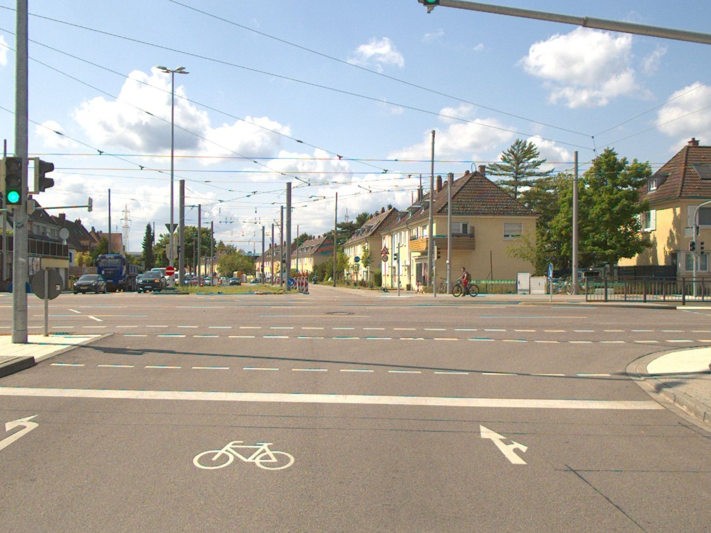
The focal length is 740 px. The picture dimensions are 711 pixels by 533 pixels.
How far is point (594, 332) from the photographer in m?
16.7

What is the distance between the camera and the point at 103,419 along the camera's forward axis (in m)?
7.18

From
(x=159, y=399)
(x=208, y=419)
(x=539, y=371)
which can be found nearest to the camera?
(x=208, y=419)

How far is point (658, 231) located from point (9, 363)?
49.0 meters

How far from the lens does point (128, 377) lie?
974 centimetres

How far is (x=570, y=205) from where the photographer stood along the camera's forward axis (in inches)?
2079

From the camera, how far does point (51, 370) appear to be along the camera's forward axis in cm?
1026

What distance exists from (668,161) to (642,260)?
24.0 ft

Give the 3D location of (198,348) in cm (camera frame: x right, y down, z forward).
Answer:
(-280, 139, 1324)

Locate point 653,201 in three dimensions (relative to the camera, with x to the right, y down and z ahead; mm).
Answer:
(20750, -4340, 51687)

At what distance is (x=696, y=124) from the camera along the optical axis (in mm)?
13207

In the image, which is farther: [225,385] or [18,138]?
[18,138]

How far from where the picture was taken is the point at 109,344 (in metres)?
13.6

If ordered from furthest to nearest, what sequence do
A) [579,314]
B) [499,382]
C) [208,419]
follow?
[579,314], [499,382], [208,419]

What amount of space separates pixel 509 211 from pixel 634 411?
5695 cm

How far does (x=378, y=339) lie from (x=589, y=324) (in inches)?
251

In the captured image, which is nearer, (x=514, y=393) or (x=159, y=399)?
(x=159, y=399)

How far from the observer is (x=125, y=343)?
44.8 ft

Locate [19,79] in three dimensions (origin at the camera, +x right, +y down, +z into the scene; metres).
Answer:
(-5.97, -3.18, 13.19)

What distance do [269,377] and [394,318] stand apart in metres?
9.70

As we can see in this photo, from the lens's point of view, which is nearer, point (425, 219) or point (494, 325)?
point (494, 325)

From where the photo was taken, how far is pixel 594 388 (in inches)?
384

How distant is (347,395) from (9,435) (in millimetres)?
3746
